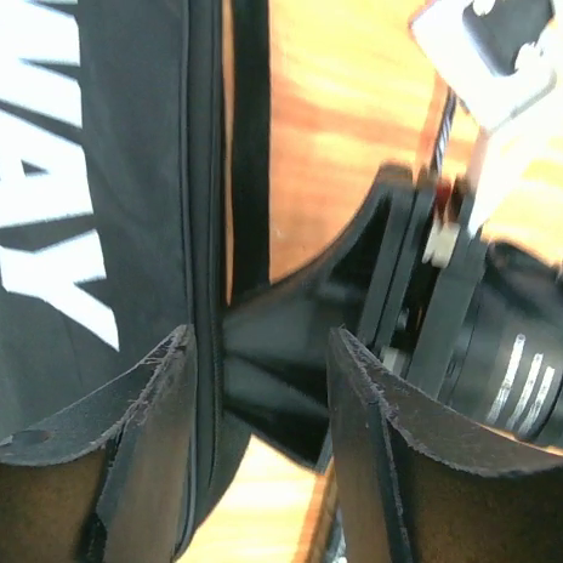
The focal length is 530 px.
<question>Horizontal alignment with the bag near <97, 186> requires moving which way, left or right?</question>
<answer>left</answer>
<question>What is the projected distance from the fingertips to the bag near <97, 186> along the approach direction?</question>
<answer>10.0 cm</answer>
